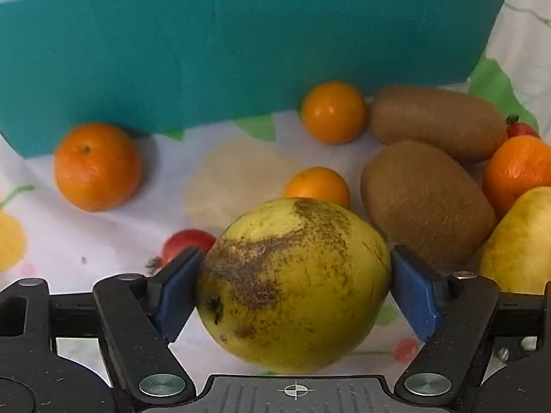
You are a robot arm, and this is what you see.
Q: Setting something down next to the speckled yellow-green fruit at x=294, y=281 but not between the speckled yellow-green fruit at x=294, y=281 and the speckled yellow fruit at x=548, y=238, which side of the speckled yellow-green fruit at x=294, y=281 should it go, left or right?
A: left
Q: Which way, left or right in the camera's view, would the speckled yellow-green fruit at x=294, y=281 move if kicked on the side turned toward the speckled yellow fruit at x=548, y=238?
A: left
